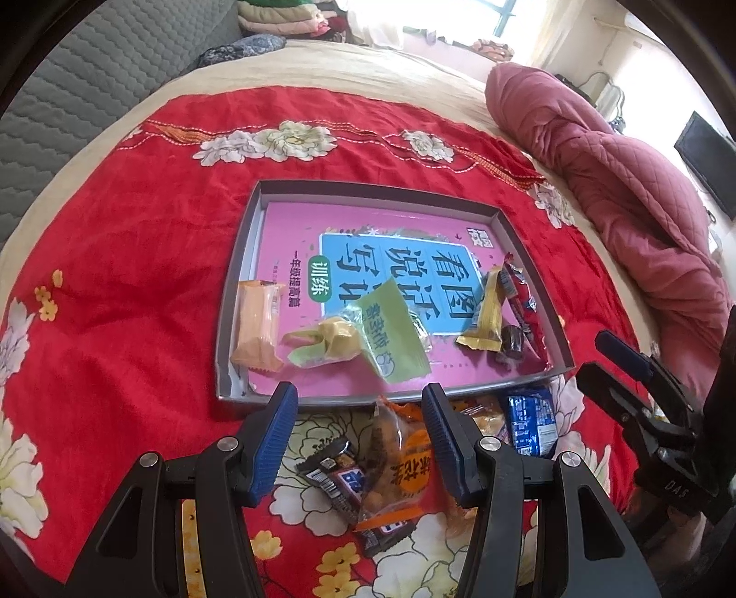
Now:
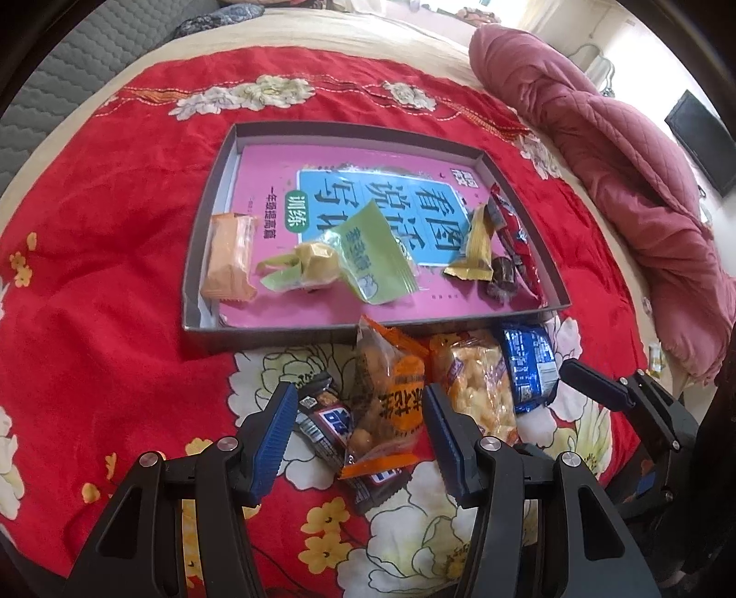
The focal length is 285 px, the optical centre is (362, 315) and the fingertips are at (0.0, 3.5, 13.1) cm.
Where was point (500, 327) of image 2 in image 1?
[505, 394]
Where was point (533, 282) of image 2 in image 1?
[539, 349]
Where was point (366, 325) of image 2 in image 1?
[383, 403]
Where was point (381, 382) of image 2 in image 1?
[394, 454]
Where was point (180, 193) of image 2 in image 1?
[206, 252]
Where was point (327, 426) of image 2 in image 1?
[344, 485]
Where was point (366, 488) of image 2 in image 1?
[375, 537]
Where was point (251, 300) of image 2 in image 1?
[278, 370]
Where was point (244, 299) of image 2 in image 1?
[271, 369]
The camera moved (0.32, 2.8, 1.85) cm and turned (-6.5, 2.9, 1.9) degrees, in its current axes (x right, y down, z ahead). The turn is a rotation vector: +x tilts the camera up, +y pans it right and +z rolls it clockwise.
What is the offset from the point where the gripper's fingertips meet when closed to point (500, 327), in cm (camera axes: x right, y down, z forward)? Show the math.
Same point in image 1: (505, 394)
Lens distortion: too large to triangulate
Estimated depth ≈ 20.3 cm
Right of the camera ≈ 10.8 cm
Down from the camera ≈ 0.9 cm
Offset = (right, down, depth) - fingertips = (10.8, 0.9, 20.3) - (0.0, 3.5, 13.1) = (10.8, -2.6, 7.2) cm
Between the fingers? no
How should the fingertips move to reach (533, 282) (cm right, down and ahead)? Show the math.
Same point in image 1: (539, 349)
Lens distortion: too large to triangulate
Estimated depth ≈ 20.8 cm
Right of the camera ≈ 14.5 cm
Down from the camera ≈ -2.7 cm
Offset = (right, down, depth) - fingertips = (14.5, -2.7, 20.8) - (0.0, 3.5, 13.1) = (14.5, -6.2, 7.7) cm
Between the fingers? no
